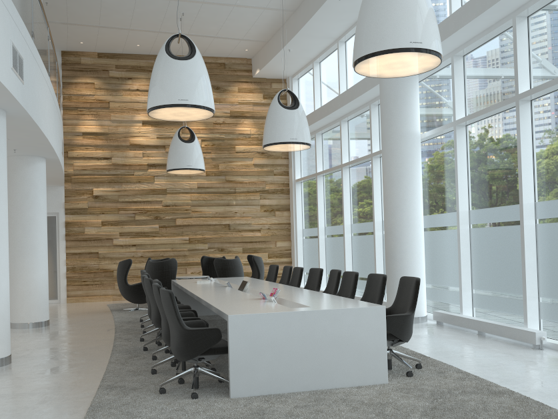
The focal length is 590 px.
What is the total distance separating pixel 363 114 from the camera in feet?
43.0

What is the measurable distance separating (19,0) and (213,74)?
31.2 ft

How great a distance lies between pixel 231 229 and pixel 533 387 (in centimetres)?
1196

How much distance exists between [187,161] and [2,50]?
7.01 meters

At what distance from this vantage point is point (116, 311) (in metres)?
12.8

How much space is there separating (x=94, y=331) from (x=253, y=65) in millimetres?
9677

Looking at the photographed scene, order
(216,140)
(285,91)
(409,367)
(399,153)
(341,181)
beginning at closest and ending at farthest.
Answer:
(409,367), (399,153), (285,91), (341,181), (216,140)

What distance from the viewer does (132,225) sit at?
16024mm

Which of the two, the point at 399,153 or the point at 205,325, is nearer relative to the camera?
the point at 205,325

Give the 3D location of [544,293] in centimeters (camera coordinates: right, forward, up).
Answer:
(336, 744, -107)

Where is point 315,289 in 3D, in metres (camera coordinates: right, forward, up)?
(0.56, 8.99, -1.23)

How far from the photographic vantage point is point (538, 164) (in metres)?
7.57

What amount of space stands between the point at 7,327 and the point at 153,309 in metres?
1.75

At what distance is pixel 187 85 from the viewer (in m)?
7.41

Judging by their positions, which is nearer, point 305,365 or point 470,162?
point 305,365

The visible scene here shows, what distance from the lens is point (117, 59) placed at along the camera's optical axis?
16229 mm

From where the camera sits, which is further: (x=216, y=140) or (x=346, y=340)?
(x=216, y=140)

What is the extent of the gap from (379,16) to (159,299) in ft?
11.6

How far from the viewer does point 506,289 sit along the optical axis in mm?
8234

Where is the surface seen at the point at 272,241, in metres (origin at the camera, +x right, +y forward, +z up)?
(-0.19, 16.83, -0.92)

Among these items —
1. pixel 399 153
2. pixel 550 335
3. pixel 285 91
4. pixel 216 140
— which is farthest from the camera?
pixel 216 140

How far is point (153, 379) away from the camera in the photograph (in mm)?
5928

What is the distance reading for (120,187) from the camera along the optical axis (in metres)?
16.0
